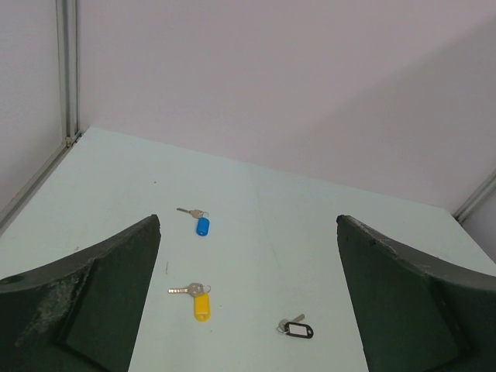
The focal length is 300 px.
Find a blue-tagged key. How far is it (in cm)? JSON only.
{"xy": [204, 224], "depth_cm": 58.0}
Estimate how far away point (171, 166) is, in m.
0.702
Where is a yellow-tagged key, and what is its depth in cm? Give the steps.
Position in the image: (202, 301)
Edge pixels: (201, 294), (201, 321)
Apparent size = 321 − 294 = 27 px
Actual size ≈ 3.8 cm
Distance from the camera = focal length × actual size / apparent size = 300 × 3.8 / 27 = 42.2 cm
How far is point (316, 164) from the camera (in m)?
0.853
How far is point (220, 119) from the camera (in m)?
0.751
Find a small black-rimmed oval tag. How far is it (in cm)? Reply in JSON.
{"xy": [295, 329], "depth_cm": 46.4}
